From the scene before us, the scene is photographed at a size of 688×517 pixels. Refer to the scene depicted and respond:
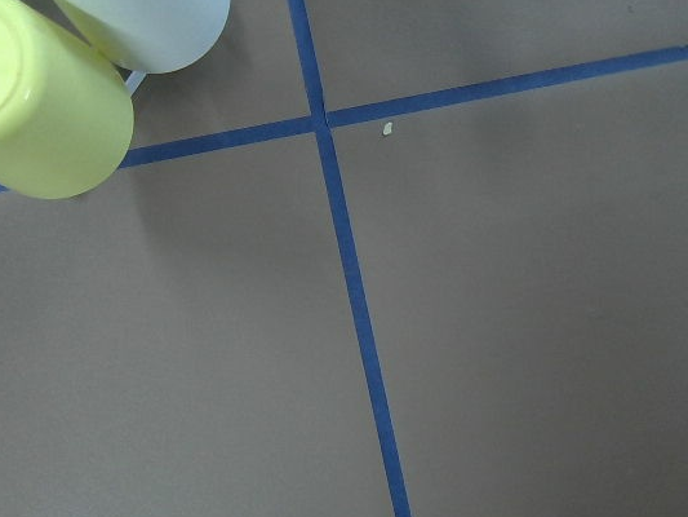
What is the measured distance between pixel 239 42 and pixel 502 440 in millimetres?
289

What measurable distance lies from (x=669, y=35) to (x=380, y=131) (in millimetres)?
192

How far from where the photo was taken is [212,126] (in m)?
0.360

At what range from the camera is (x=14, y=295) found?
1.157 feet

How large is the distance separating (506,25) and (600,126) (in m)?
0.085

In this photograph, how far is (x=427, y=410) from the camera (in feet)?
1.198

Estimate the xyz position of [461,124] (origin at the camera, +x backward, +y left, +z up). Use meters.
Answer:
(-0.367, -0.072, 0.081)

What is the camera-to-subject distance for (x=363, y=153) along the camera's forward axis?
0.364 meters

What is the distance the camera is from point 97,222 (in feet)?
1.167

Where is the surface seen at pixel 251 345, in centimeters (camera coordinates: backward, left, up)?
(-36.0, 5.6, -5.2)

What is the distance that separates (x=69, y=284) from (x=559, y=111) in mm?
312

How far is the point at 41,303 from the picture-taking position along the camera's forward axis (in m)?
0.354

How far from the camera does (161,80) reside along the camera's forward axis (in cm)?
35.9

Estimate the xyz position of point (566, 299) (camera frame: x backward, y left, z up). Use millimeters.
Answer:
(-370, -138, -25)

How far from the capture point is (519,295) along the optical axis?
0.368 m

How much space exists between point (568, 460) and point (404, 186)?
0.200 metres

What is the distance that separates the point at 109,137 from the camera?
261mm

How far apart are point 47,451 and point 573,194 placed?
0.353 meters
